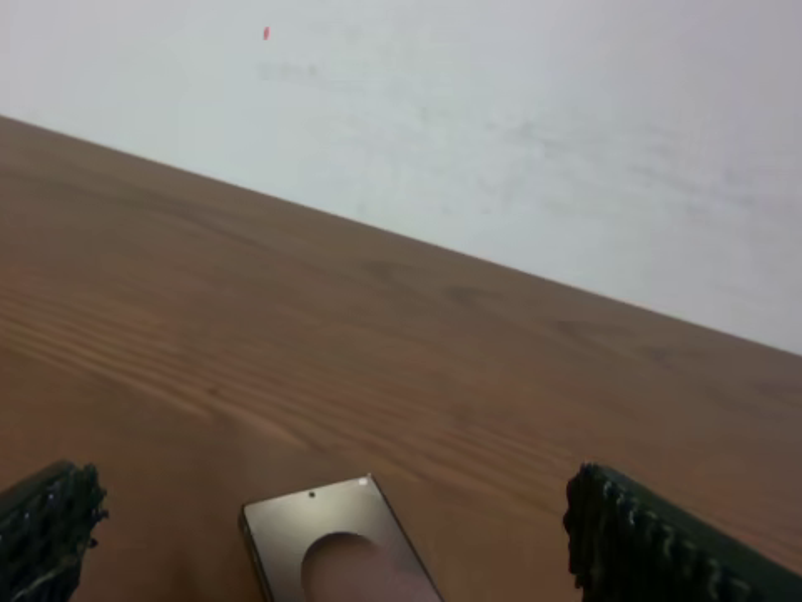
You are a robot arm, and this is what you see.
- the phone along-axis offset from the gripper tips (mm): 112
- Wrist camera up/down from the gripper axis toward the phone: down
